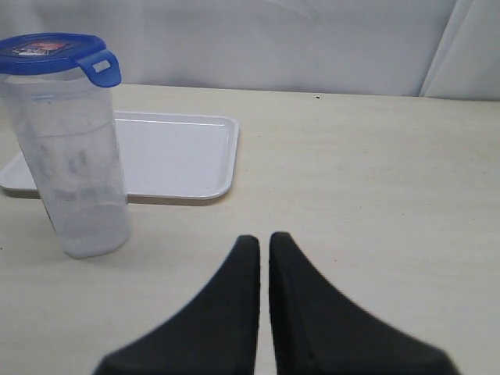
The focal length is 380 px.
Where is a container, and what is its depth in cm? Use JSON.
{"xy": [74, 164], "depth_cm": 30.6}
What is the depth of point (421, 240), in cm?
40.9
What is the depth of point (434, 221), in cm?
43.6
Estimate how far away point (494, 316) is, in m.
0.334
